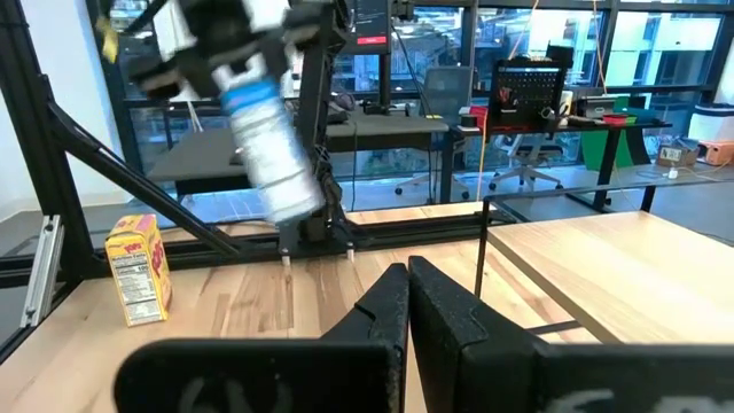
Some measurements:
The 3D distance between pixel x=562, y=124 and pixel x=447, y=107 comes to 1237 millimeters.
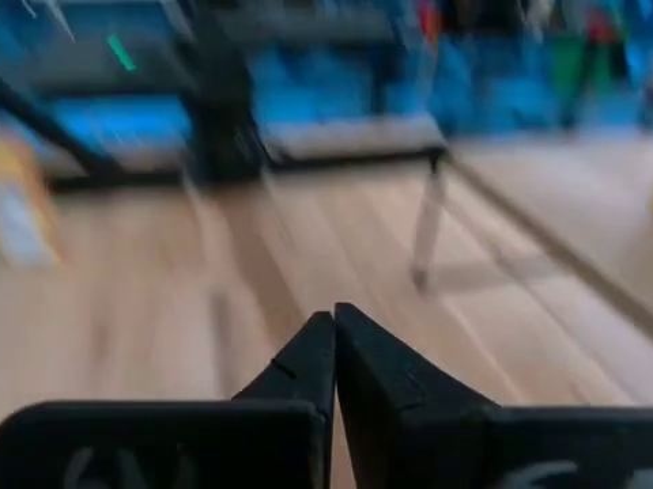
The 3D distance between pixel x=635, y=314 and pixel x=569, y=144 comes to 206 millimeters.
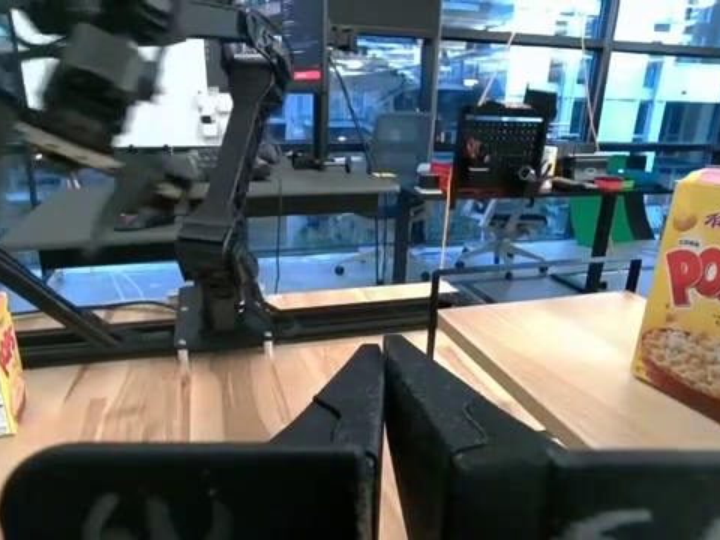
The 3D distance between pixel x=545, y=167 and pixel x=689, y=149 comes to 2658 millimeters.
